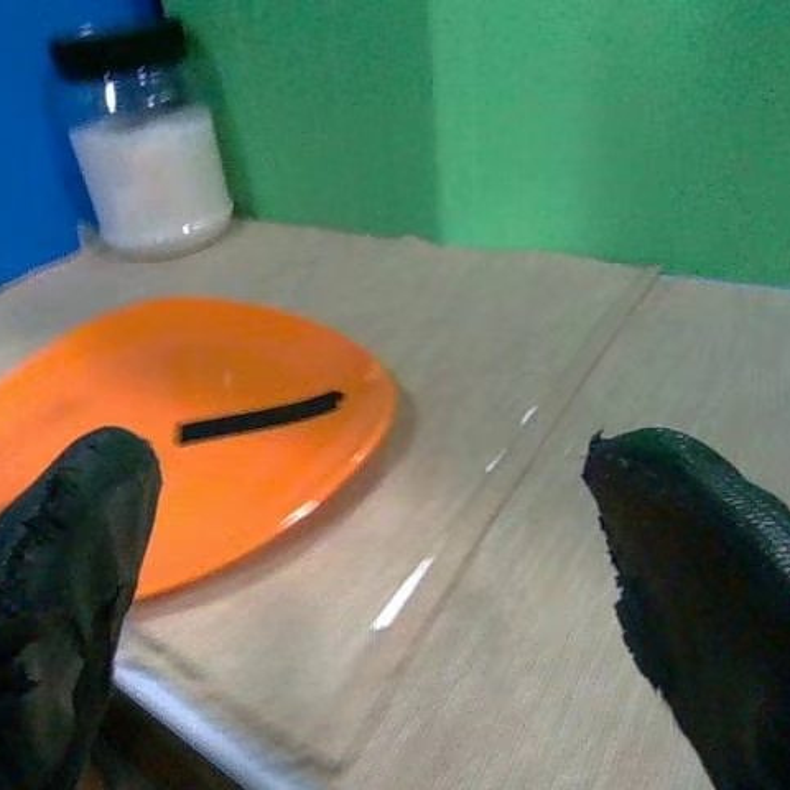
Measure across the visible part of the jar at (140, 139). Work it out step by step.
Actual size ≈ 10.9 cm
Endpoints: (76, 156), (212, 122)
Size in the image = √((212 − 76)² + (156 − 122)²) = 140 px
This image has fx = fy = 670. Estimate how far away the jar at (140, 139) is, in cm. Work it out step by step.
Depth = focal length × actual size ÷ size in the image = 670 × 10.9 ÷ 140 = 52.2 cm
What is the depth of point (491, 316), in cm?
39.3
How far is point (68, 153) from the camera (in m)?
0.555
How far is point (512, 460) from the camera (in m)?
0.295
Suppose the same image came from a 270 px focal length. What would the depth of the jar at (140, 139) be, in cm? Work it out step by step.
Depth = focal length × actual size ÷ size in the image = 270 × 10.9 ÷ 140 = 21.0 cm
